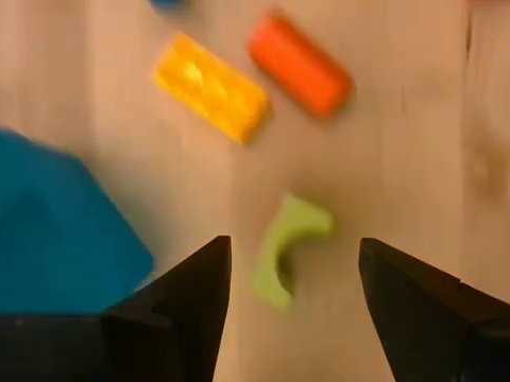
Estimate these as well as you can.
Mirror the photo across its vertical centre line. From the orange block at pixel (x=300, y=64), which way is the yellow brick at pixel (x=210, y=87) now, right or left? Answer: Right
Passing an item from the spot of the orange block at pixel (x=300, y=64) to the spot of the yellow brick at pixel (x=210, y=87), which image direction does it move: left or right? Answer: Left
